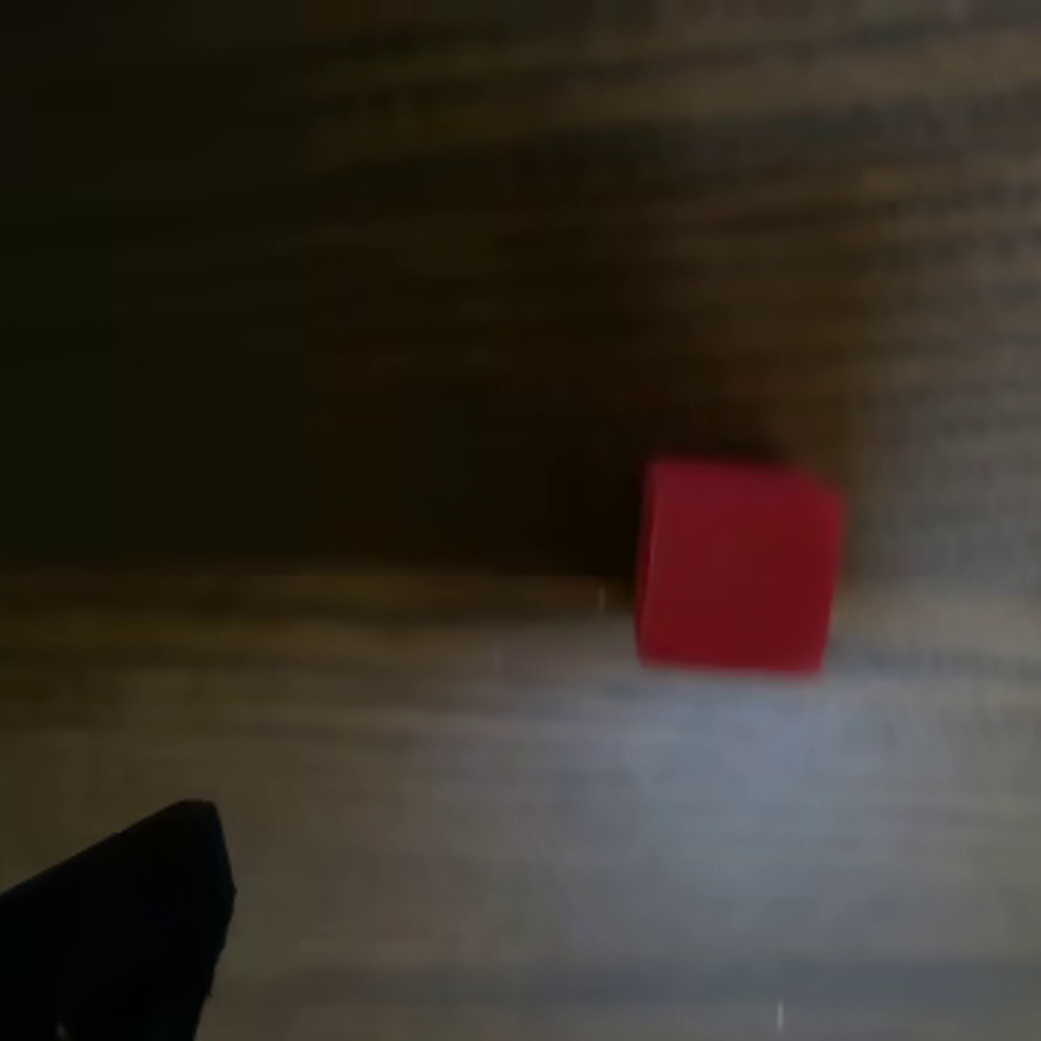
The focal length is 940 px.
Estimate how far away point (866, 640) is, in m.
0.161
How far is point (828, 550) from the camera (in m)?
0.130
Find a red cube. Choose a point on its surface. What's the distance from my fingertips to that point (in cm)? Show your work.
Where the fingertips would meet: pixel (661, 868), depth ≈ 9.7 cm
Red cube: pixel (738, 565), depth ≈ 13.0 cm
Forward = object depth − fingertip depth = 13.0 − 9.7 = 3.3 cm
Right of the fingertips ≈ 1.1 cm
Down from the fingertips ≈ -3.0 cm
Straight-line distance = √(forward² + right² + down²) = √(3.3² + 1.1² + (-3.0)²) = 4.6 cm
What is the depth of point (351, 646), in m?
0.155
